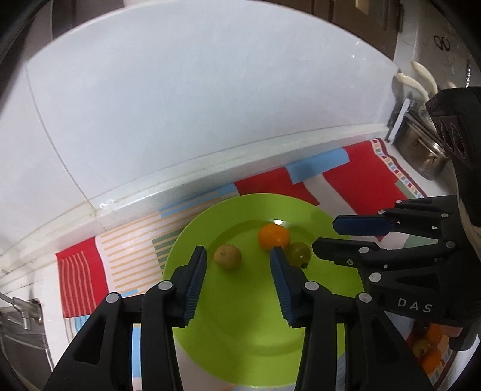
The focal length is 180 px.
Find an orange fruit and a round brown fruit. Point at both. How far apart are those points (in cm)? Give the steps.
Orange fruit: at (273, 235), depth ~ 18.5 cm
Round brown fruit: at (228, 255), depth ~ 17.4 cm
Offset across the image ~ 4.9 cm
Depth offset = 18.5 - 17.4 = 1.1 cm
Straight-line distance = sqrt(offset across the image**2 + depth offset**2) = sqrt(4.9**2 + 1.1**2) = 5.0 cm
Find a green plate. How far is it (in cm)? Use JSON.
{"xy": [237, 336], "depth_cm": 14.3}
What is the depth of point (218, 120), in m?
0.190
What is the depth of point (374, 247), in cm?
9.6
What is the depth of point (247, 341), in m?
0.139
